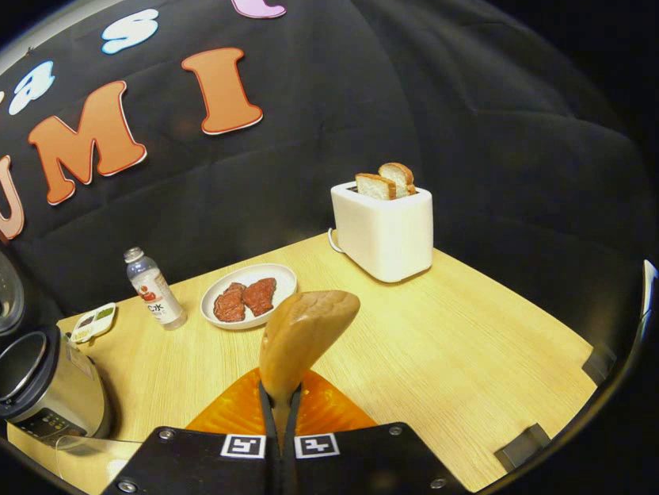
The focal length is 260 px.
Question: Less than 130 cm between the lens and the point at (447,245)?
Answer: Yes

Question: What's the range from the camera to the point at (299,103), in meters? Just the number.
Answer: 0.570

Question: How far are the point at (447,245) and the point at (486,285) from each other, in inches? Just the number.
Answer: 18.1

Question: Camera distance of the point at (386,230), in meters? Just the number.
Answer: 0.372

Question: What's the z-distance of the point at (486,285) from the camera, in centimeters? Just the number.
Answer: 35.6

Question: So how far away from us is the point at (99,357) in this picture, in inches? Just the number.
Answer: 12.8

